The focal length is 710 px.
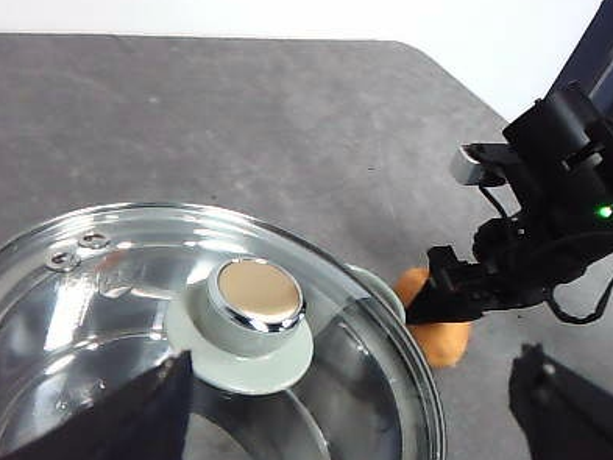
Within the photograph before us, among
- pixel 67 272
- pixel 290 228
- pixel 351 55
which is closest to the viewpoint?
pixel 67 272

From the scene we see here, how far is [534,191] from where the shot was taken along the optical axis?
0.487 meters

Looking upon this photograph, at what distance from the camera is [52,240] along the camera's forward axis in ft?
1.219

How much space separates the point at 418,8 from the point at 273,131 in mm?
475

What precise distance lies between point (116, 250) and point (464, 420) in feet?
1.071

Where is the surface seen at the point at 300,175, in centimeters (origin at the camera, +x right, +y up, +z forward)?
(-0.7, 5.9, 76.3)

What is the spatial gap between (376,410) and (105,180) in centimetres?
35.5

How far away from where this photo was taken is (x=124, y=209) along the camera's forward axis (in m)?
0.404

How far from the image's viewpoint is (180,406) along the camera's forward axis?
12.0 cm

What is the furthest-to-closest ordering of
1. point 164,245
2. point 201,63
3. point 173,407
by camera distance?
1. point 201,63
2. point 164,245
3. point 173,407

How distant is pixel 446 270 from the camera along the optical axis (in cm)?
54.3

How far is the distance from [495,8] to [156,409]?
1.297m

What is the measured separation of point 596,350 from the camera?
71.7 cm

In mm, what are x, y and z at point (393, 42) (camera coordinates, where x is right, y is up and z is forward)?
(146, 313, 1176)

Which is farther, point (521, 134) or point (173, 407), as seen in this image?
point (521, 134)

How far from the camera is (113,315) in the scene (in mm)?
400

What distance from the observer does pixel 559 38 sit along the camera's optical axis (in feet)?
4.913

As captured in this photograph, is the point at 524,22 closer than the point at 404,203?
No

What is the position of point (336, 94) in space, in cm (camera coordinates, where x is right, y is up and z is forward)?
(4.0, 18.3, 94.9)

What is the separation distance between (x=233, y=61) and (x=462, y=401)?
1.749 feet

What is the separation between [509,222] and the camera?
1.705 ft

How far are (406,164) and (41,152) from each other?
42.1 centimetres

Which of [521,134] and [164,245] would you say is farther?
[521,134]
